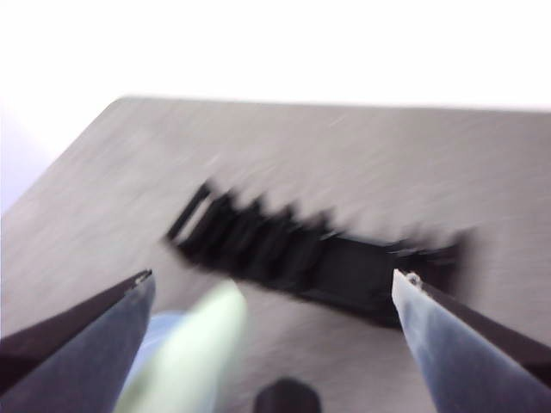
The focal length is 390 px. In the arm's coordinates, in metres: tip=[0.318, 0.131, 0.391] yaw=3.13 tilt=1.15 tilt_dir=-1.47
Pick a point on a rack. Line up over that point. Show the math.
Rack: pixel (310, 254)
Where the gripper would land: below the picture
Error right in the picture ~ -0.035 m
Error up in the picture ~ 0.250 m
Picture right, in the arm's axes = (cos(yaw), sin(yaw)) = (cos(3.13), sin(3.13)) = (-1.000, 0.012)
Picture up, in the arm's axes = (-sin(yaw), cos(yaw)) = (-0.012, -1.000)
Move = error right * picture right + error up * picture up = -0.035 * (-1.000, 0.012) + 0.250 * (-0.012, -1.000) = (0.032, -0.250) m
Target = tip + move = (0.318, 0.131) + (0.032, -0.250) = (0.350, -0.119) m
Length of the move = sqrt(0.032**2 + (-0.250)**2) = 0.252 m
Lined up before the move (within 0.02 m)? 0.252 >= 0.02, so no
